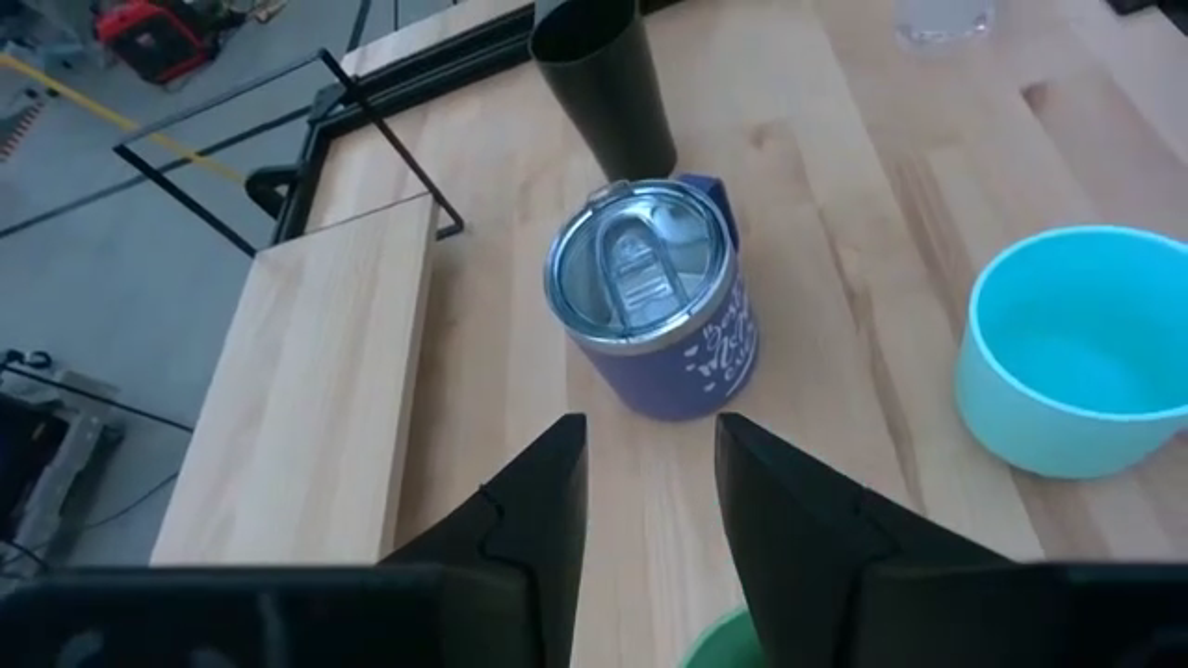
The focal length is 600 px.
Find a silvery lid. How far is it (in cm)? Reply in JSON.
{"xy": [641, 256], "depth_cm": 31.0}
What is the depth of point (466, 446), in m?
0.42
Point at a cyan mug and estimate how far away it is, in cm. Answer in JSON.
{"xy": [1073, 346], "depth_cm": 29.2}
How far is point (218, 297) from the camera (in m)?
2.11
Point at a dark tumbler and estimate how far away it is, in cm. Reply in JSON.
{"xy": [607, 99], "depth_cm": 39.3}
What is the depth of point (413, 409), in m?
0.45
